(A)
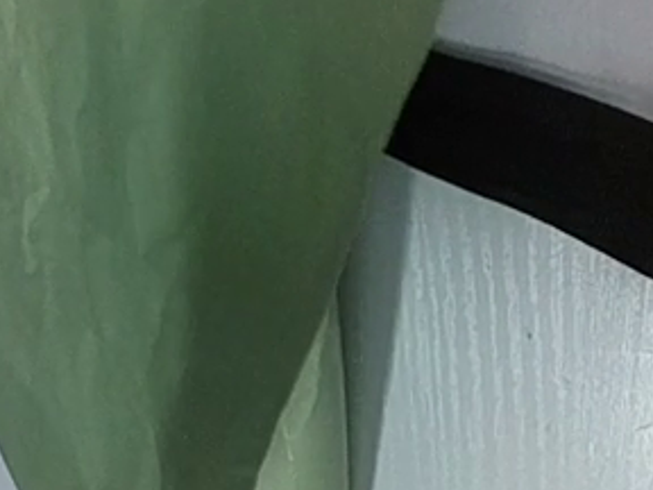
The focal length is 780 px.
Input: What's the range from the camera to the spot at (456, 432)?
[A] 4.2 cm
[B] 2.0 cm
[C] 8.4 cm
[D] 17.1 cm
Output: D
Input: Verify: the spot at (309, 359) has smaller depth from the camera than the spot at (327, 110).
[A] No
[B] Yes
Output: A
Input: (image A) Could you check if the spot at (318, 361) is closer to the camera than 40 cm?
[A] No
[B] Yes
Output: B
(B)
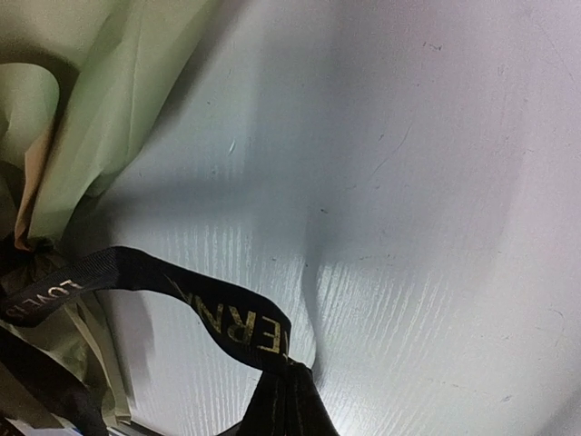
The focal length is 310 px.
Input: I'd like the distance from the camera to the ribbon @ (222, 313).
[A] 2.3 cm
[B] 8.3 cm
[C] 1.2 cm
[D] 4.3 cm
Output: B
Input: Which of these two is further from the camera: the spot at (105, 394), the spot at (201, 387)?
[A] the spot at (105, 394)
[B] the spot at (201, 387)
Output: B
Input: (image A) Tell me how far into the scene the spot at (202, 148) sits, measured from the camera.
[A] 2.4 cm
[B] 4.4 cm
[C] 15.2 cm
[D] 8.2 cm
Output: C
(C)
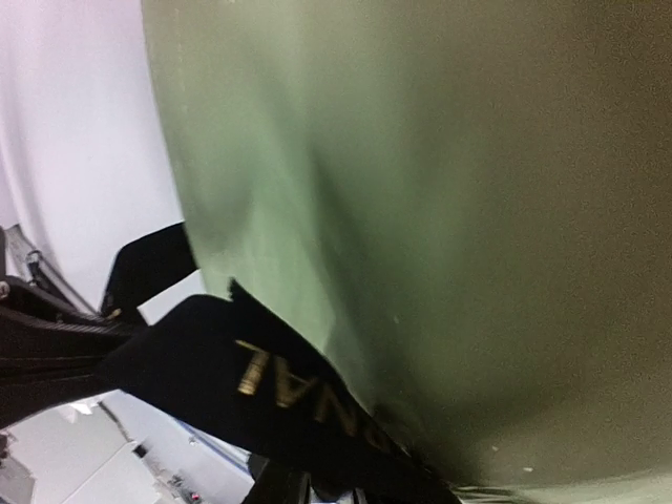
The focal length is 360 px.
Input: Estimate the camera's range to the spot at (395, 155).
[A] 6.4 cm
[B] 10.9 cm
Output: A
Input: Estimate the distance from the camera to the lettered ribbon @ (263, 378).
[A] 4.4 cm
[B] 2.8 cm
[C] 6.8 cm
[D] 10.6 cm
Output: C
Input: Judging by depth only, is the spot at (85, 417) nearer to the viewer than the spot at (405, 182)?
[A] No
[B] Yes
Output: A
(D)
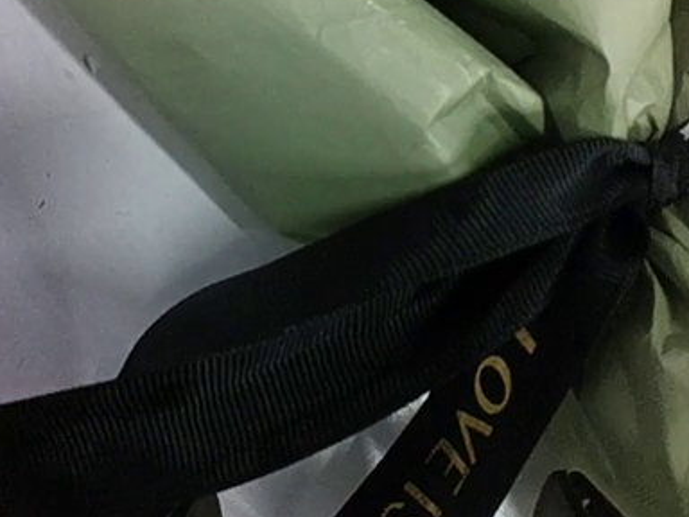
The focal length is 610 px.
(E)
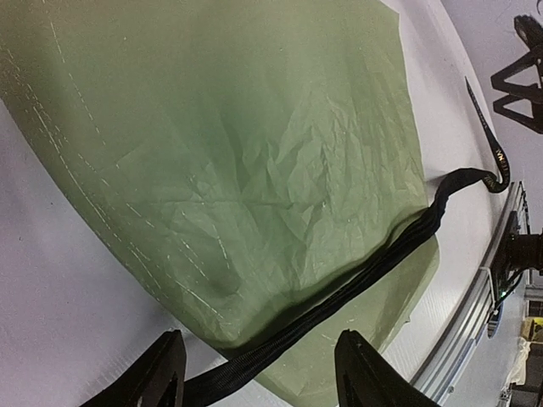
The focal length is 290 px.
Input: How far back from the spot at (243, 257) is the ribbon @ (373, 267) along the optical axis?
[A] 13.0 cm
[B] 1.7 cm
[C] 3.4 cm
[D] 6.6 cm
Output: C
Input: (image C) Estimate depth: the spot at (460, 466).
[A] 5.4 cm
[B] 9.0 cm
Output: B
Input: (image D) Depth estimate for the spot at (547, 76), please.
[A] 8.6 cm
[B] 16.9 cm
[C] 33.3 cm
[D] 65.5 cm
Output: A
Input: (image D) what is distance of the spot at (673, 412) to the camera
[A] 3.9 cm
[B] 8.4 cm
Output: B
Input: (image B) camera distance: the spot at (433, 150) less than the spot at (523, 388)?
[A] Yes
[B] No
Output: A
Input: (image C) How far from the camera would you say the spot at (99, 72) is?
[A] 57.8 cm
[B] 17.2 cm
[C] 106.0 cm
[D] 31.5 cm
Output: B
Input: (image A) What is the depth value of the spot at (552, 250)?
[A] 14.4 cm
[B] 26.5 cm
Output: A
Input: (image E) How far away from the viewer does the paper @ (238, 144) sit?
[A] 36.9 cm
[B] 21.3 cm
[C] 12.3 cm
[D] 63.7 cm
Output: C
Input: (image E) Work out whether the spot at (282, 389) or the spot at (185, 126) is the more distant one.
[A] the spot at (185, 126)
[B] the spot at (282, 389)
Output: B
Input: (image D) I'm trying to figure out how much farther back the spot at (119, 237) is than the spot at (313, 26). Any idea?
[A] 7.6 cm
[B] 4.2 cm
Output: B
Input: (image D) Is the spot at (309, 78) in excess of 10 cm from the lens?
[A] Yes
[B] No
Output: B
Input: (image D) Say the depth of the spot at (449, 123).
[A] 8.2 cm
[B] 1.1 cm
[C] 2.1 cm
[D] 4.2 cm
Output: A
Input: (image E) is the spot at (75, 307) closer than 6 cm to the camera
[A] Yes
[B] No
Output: B
